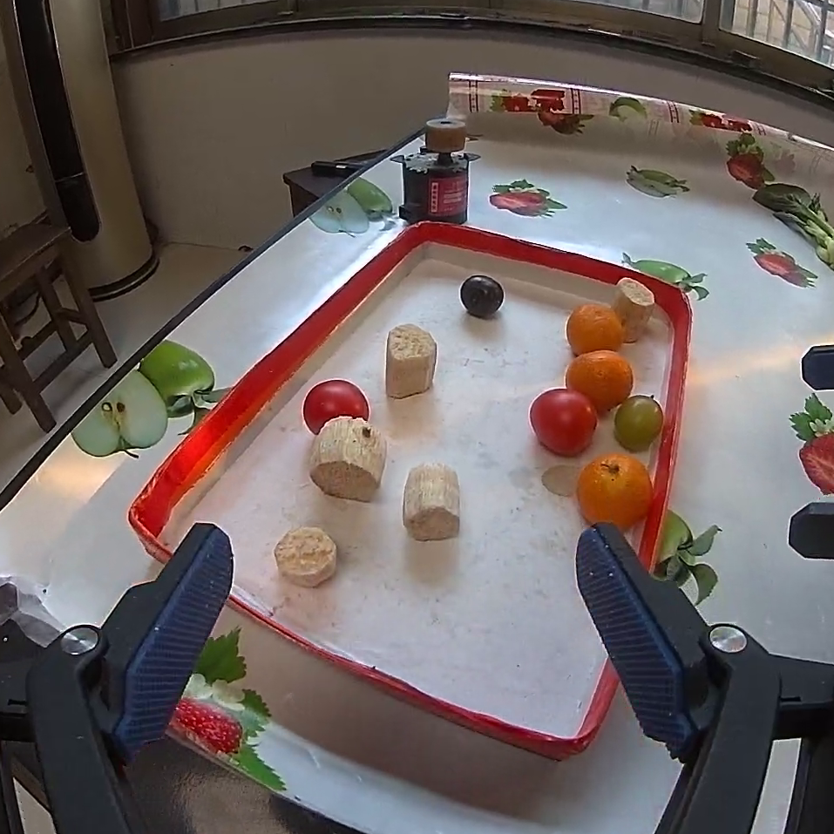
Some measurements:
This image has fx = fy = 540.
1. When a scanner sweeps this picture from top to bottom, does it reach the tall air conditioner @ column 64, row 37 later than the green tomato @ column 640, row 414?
No
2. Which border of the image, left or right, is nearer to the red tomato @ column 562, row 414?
Right
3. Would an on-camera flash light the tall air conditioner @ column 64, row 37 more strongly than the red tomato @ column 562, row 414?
No
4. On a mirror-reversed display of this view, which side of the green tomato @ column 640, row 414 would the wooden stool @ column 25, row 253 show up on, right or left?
Right
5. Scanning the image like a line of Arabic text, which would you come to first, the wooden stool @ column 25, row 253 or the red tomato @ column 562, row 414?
The red tomato
